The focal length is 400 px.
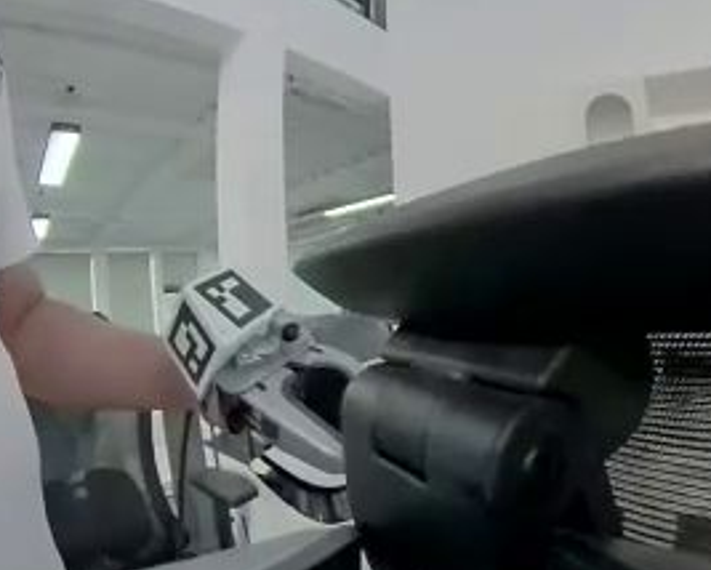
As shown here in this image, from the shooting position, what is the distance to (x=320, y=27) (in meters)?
1.981

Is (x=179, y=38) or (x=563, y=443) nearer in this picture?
(x=563, y=443)

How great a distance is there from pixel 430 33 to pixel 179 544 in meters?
2.541

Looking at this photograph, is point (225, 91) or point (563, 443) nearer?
point (563, 443)

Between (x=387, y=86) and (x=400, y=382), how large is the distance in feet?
8.321

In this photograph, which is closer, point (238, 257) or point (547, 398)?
point (547, 398)

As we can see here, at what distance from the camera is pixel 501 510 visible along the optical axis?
0.064 meters

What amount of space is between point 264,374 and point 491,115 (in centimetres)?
188.0

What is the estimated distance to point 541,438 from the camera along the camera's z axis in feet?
0.214

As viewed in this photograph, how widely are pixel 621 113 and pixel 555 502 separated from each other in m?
1.616

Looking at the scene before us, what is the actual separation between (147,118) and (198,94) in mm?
479

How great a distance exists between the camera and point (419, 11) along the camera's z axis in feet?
7.044

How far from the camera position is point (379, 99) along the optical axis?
7.677ft

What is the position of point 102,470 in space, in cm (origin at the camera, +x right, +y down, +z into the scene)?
(-65.0, 43.1, 90.1)

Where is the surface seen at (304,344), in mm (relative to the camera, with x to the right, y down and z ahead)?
(-46, 53, 362)

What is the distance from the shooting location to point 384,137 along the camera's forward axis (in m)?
3.457

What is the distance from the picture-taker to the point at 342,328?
3.315ft

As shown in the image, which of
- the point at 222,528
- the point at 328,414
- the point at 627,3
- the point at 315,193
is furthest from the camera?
the point at 315,193

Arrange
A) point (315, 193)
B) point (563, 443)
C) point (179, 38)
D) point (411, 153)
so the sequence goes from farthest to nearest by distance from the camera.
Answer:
1. point (315, 193)
2. point (411, 153)
3. point (179, 38)
4. point (563, 443)

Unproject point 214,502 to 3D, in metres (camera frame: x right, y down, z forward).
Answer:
(-0.338, 0.475, 0.838)

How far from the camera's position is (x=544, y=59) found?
1.598 metres

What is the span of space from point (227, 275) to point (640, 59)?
1783 mm

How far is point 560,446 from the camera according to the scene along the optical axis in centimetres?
6.5
